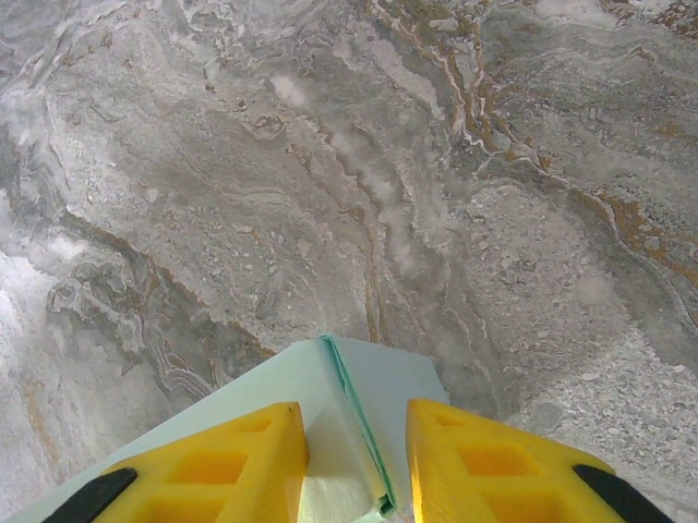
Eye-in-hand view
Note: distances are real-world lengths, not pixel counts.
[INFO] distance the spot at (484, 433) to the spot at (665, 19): 8 inches.
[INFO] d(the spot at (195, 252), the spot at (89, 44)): 10 inches.
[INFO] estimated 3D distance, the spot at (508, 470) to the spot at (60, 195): 14 inches.
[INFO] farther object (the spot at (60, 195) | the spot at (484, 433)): The spot at (60, 195).
